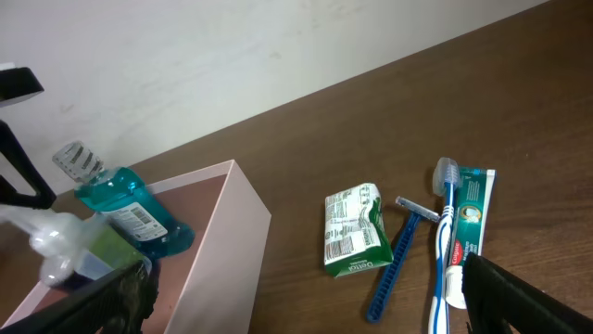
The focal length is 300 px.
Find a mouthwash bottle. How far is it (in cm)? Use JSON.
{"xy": [112, 191], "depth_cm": 31.7}
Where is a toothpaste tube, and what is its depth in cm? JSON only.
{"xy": [474, 193], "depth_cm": 26.5}
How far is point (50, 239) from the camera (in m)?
0.273
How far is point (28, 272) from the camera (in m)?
0.517
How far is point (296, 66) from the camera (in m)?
0.586
